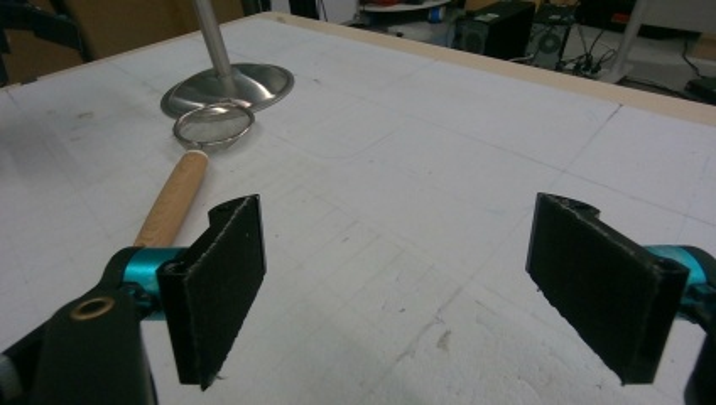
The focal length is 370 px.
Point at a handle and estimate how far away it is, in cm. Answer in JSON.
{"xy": [169, 208], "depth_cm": 23.8}
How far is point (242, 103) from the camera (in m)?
0.38
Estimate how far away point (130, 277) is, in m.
0.07
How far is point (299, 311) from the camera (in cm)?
19.1
